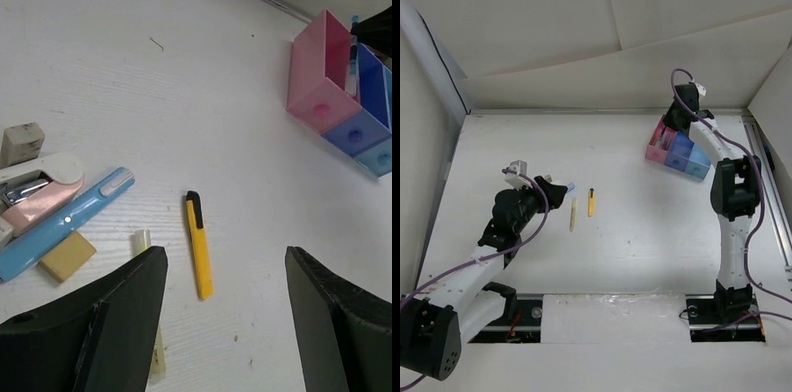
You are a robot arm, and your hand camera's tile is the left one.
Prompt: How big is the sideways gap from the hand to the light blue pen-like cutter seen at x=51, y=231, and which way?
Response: Left by 0.128 m

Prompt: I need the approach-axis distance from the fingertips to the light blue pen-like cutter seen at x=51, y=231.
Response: About 0.064 m

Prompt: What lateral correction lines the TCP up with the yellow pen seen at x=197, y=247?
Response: Left by 0.031 m

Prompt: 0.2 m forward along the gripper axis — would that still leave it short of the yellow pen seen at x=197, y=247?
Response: No

